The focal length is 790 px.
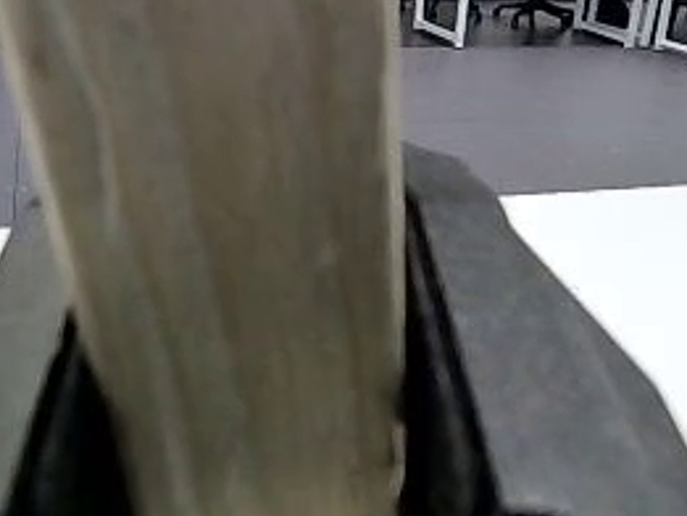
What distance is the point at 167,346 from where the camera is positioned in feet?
0.206

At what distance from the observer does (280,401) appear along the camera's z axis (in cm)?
6.5

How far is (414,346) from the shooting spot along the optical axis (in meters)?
0.065

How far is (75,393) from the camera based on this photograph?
61 mm

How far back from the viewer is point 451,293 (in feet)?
0.210

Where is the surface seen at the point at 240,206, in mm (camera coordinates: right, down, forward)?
(-8, -4, 58)

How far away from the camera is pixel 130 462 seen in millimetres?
68

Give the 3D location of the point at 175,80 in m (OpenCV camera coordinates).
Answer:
(-0.012, -0.013, 0.055)

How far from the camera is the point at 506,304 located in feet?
0.209

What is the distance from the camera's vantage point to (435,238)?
0.068 m

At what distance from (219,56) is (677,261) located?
0.482m

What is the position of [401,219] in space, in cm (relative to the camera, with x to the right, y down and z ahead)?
(0.4, -0.3, 6.1)

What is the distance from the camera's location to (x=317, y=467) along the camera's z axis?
2.71 inches
